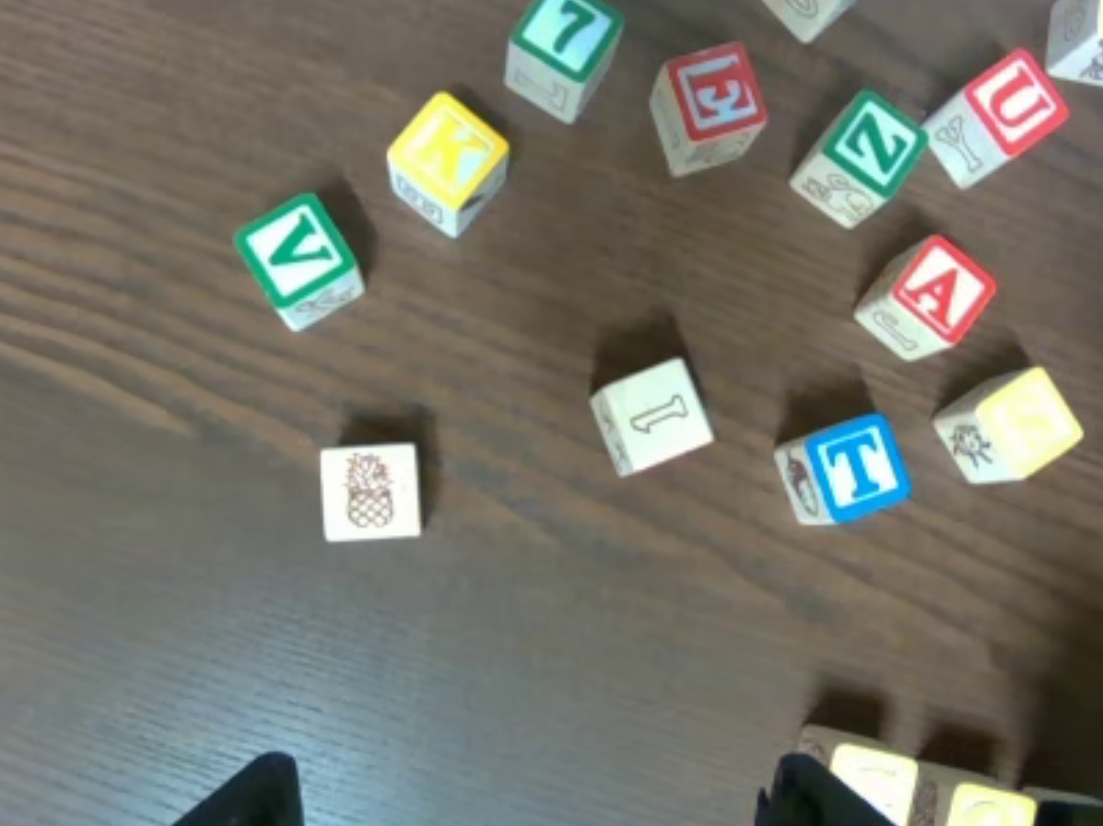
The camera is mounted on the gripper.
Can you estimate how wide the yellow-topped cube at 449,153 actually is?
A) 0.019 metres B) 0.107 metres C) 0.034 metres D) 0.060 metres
C)
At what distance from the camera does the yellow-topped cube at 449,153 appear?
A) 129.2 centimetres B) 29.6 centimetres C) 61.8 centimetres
B)
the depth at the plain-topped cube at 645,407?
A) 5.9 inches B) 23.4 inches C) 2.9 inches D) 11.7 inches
D)
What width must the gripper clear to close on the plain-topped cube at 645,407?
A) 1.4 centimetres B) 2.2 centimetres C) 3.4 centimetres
C)
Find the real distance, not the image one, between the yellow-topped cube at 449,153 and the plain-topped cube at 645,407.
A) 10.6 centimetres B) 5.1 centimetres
A)
